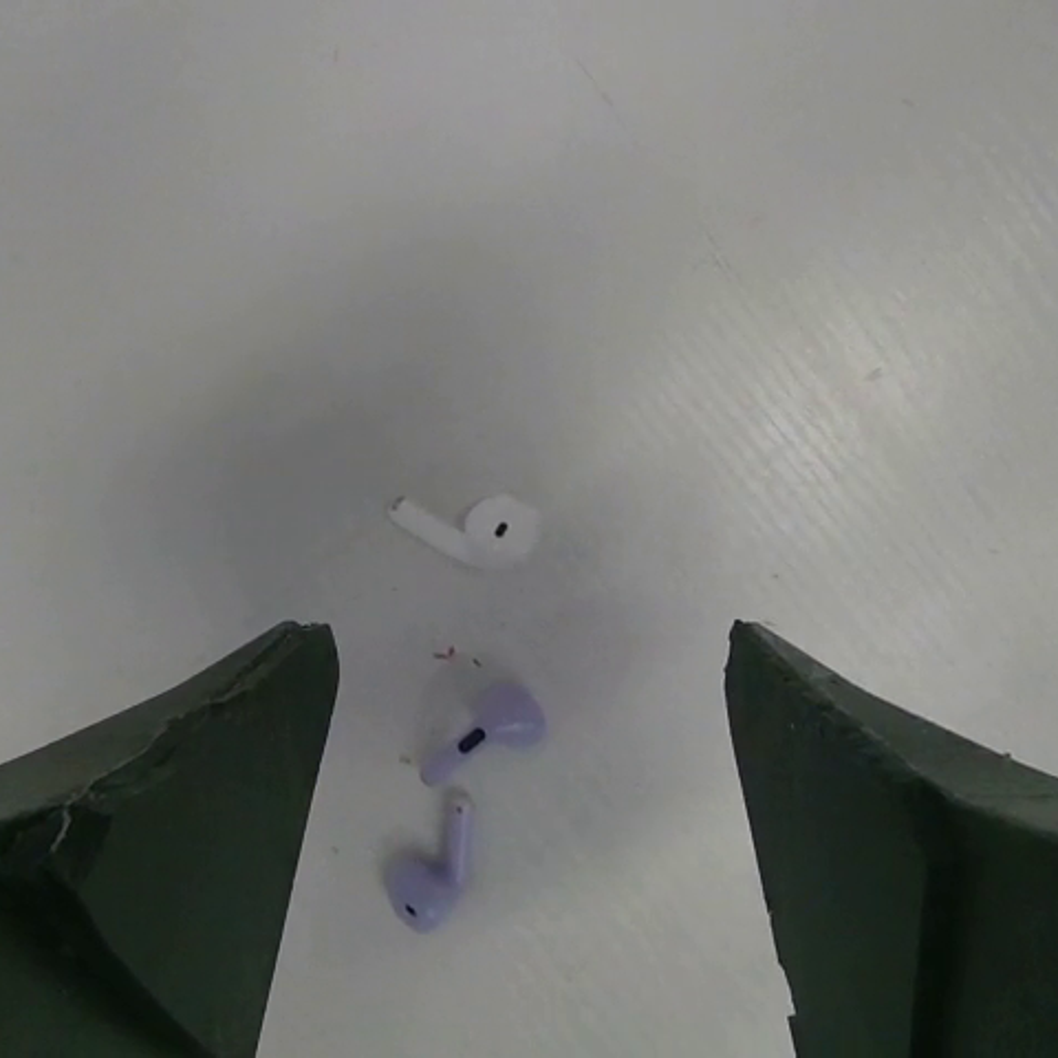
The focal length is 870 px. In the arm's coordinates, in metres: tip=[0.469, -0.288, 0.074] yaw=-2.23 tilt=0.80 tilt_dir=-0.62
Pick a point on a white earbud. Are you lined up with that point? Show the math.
White earbud: at (501, 530)
Going straight down, the gripper lands at: (534, 600)
Offset right in the image: about -0.007 m
Offset up in the image: about 0.016 m
Image right, in the arm's axes = (cos(yaw), sin(yaw)) = (cos(-2.23), sin(-2.23)) = (-0.612, -0.790)
Image up, in the arm's axes = (-sin(yaw), cos(yaw)) = (0.790, -0.612)
Move = offset right * image right + offset up * image up = -0.007 * (-0.612, -0.790) + 0.016 * (0.790, -0.612) = (0.017, -0.004) m
Target = tip + move = (0.469, -0.288) + (0.017, -0.004) = (0.486, -0.292) m
Length of the move = sqrt(0.017^2 + (-0.004)^2) = 0.017 m
Lined up (within 0.02 m)? 0.017 < 0.02, so yes
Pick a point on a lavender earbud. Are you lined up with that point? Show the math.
Lavender earbud: at (422, 887)
Going straight down, the gripper lands at: (534, 600)
Offset right in the image: about -0.025 m
Offset up in the image: about -0.067 m
Image right, in the arm's axes = (cos(yaw), sin(yaw)) = (cos(-2.23), sin(-2.23)) = (-0.612, -0.790)
Image up, in the arm's axes = (-sin(yaw), cos(yaw)) = (0.790, -0.612)
Move = offset right * image right + offset up * image up = -0.025 * (-0.612, -0.790) + (-0.067) * (0.790, -0.612) = (-0.038, 0.061) m
Target = tip + move = (0.469, -0.288) + (-0.038, 0.061) = (0.431, -0.227) m
Length of the move = sqrt((-0.038)^2 + 0.061^2) = 0.072 m
Lined up (within 0.02 m)? 0.072 >= 0.02, so no
